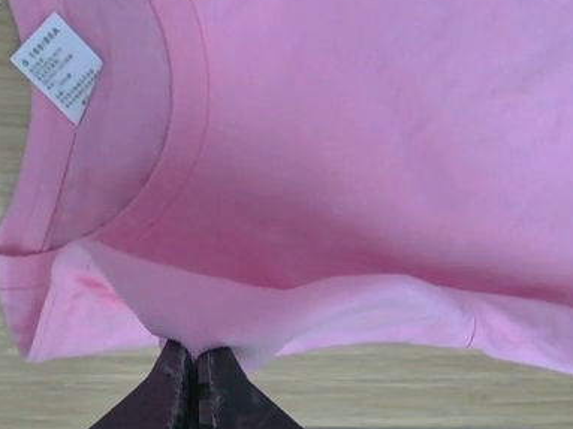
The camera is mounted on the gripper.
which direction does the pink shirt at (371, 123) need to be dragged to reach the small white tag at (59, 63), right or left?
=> left
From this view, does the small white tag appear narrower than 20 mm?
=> no
